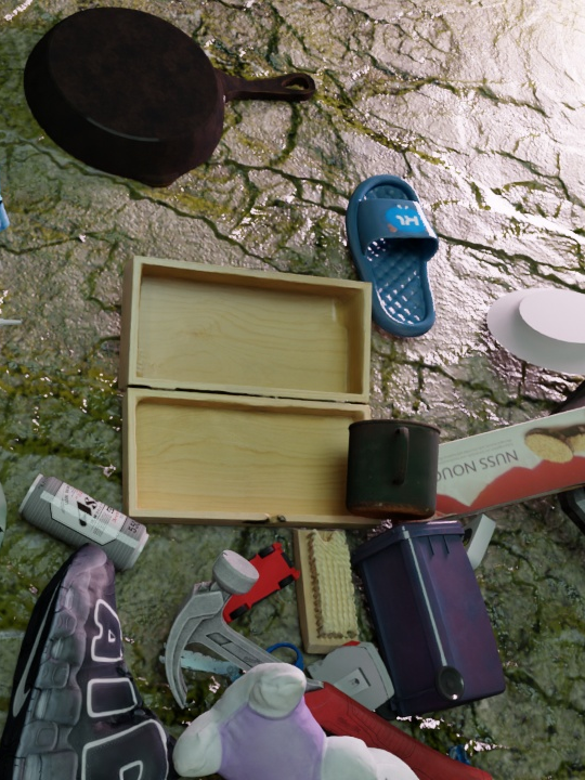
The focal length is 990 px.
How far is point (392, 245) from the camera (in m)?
1.081
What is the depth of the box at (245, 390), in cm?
95.1
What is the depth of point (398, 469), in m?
0.858
